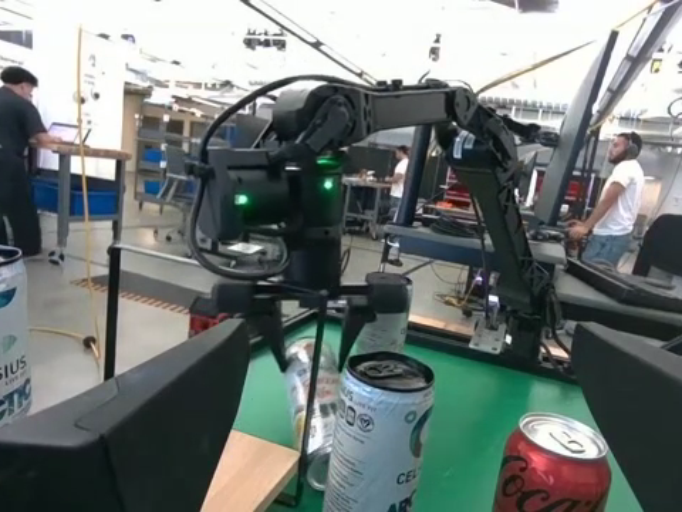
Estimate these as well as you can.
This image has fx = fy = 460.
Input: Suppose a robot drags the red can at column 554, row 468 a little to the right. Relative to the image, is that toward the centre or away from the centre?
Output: away from the centre
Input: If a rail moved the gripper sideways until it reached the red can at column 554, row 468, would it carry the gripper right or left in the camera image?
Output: right
